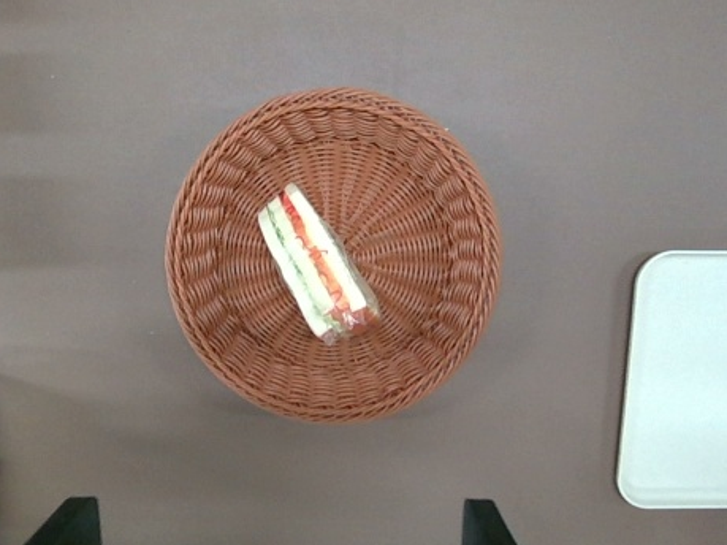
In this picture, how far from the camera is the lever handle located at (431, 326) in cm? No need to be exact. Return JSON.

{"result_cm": null}

Quick one: depth of the basket located at (411, 259) in cm? No need to be exact. Return JSON.

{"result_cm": 58}

